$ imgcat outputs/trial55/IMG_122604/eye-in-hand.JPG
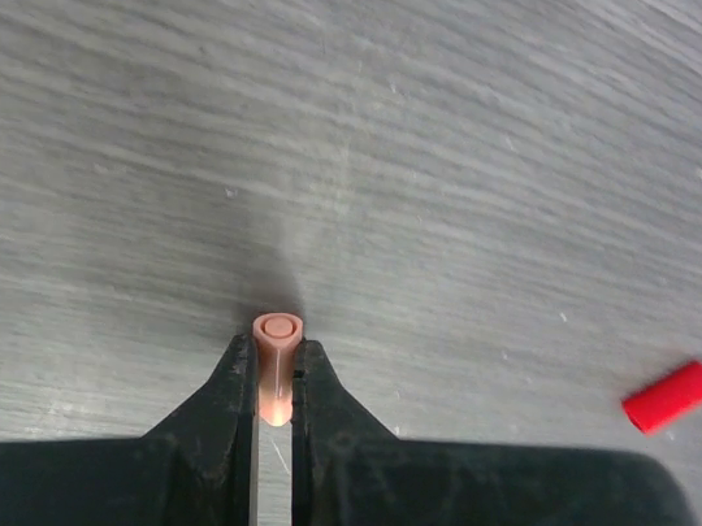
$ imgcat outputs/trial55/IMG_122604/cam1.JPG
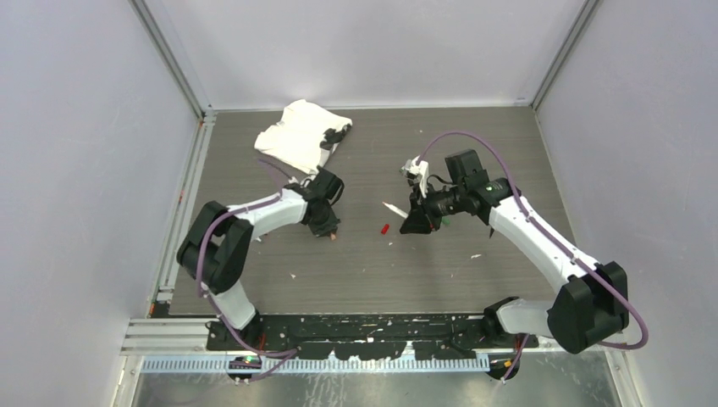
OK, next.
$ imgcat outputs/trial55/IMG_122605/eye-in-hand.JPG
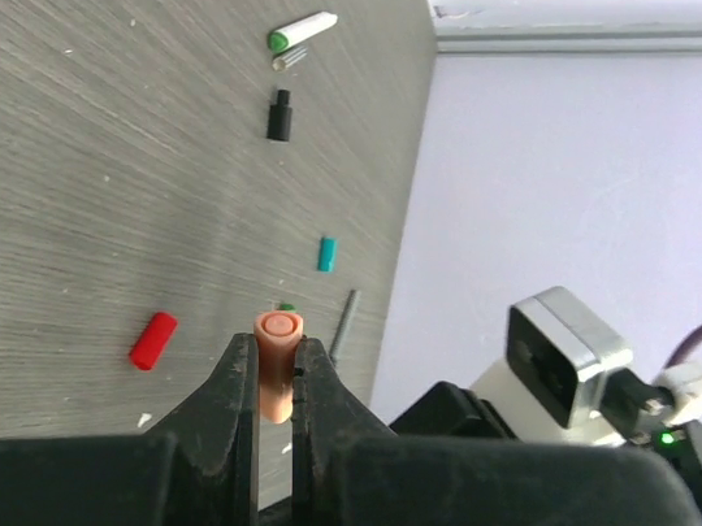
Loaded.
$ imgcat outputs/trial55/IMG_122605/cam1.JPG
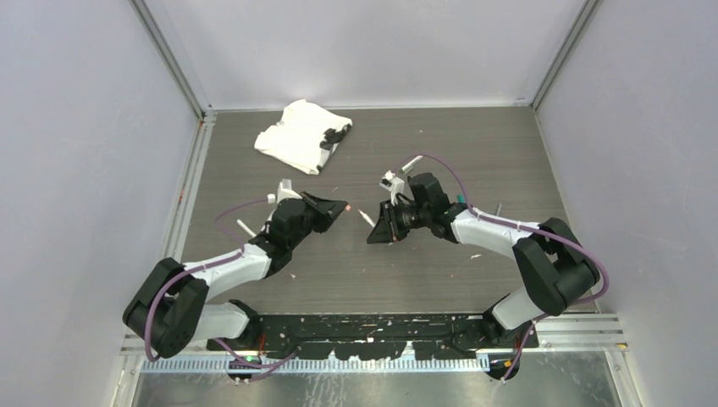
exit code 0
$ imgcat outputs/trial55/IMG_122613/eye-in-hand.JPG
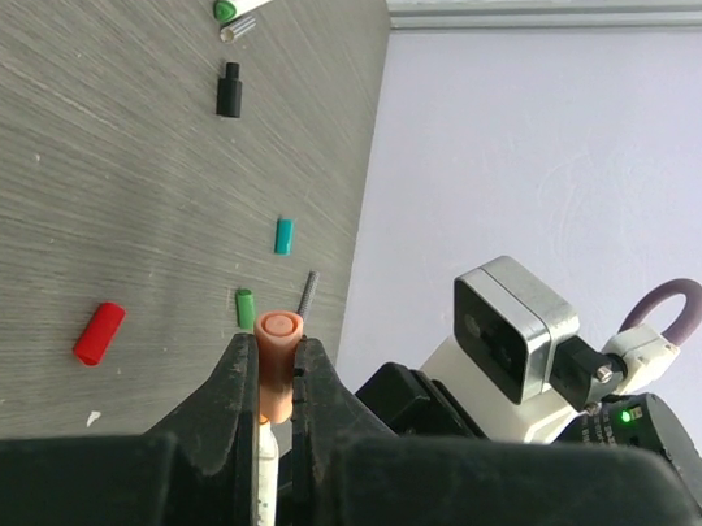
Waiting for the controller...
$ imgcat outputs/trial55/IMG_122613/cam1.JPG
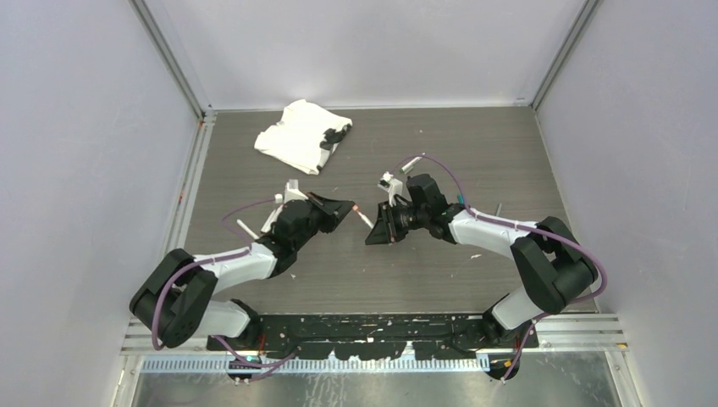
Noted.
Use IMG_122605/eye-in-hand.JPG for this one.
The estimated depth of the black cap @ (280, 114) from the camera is 376 millimeters.
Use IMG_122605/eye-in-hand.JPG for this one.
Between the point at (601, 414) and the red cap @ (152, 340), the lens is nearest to the point at (601, 414).
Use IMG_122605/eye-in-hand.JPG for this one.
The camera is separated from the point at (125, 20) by 238 millimeters.
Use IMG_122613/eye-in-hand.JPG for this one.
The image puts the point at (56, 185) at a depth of 225 millimeters.
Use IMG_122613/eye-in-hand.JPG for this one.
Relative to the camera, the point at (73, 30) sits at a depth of 225 millimeters.
